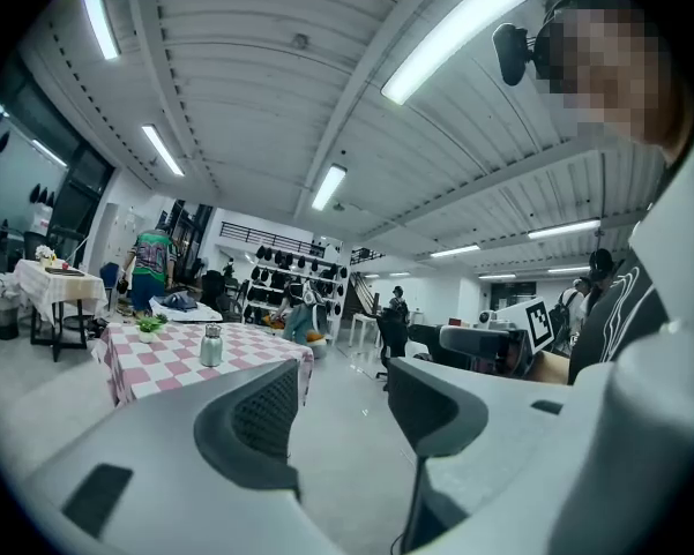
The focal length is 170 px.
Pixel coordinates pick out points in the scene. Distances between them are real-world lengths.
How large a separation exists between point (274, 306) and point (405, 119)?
353.3 centimetres

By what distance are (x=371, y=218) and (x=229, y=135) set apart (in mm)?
2941

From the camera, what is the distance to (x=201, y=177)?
7.355ft

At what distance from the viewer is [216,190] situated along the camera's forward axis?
3002 mm

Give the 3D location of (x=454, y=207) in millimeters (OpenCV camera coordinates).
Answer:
(1788, -1166, 2527)

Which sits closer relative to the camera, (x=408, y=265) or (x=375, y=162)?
(x=375, y=162)

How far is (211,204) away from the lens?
10.915 ft

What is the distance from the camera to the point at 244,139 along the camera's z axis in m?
1.72

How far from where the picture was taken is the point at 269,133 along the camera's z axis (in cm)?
165.3

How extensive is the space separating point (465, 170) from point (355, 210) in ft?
6.95

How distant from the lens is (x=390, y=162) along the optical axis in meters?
1.95

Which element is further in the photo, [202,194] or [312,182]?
[202,194]

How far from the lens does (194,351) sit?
498mm

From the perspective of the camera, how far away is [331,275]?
3.96 m

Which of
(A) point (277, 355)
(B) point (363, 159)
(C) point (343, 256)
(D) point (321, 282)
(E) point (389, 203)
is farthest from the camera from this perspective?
(C) point (343, 256)

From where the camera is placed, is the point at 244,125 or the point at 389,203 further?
the point at 389,203

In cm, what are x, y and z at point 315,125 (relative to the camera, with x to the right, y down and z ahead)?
(-33.3, -167.5, 152.7)

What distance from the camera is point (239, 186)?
2894mm

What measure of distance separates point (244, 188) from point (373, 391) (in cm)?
420.7

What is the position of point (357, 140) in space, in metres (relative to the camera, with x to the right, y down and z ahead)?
(0.126, -1.570, 1.682)

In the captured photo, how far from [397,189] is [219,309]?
3.67m

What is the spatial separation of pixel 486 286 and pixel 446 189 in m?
4.79

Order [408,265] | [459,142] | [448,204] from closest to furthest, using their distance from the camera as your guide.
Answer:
[459,142] → [448,204] → [408,265]
